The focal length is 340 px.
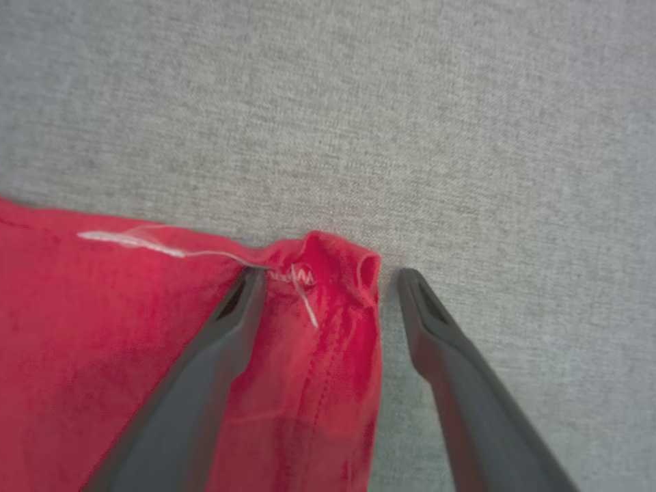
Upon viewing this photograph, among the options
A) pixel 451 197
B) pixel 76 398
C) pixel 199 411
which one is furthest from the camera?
pixel 451 197

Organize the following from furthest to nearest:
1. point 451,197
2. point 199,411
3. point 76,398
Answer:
point 451,197 > point 76,398 > point 199,411

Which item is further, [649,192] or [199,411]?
[649,192]

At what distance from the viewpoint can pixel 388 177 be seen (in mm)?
101

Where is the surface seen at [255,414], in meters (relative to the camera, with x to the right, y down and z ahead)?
(-0.020, 0.046, 0.091)

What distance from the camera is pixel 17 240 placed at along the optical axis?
0.267ft

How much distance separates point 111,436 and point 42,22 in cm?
11.3

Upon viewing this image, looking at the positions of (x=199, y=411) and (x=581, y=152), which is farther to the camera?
(x=581, y=152)

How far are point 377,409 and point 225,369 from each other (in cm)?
4.8

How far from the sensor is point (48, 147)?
0.083 meters

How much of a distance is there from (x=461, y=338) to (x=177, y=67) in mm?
101

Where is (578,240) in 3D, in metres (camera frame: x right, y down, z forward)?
(0.084, -0.002, 0.113)

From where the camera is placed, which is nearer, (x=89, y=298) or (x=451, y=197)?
(x=89, y=298)

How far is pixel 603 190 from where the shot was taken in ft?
0.381

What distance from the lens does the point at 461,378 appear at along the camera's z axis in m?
0.070

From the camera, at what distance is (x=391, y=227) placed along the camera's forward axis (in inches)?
3.96

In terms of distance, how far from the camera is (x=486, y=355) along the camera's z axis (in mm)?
105

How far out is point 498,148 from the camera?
0.109m

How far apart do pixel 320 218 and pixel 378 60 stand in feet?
0.171

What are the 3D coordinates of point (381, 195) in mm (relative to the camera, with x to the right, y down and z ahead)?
(16, -15, 100)

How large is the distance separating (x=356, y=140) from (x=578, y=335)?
97 millimetres

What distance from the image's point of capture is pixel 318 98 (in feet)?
0.321

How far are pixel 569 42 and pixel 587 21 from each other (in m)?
0.013
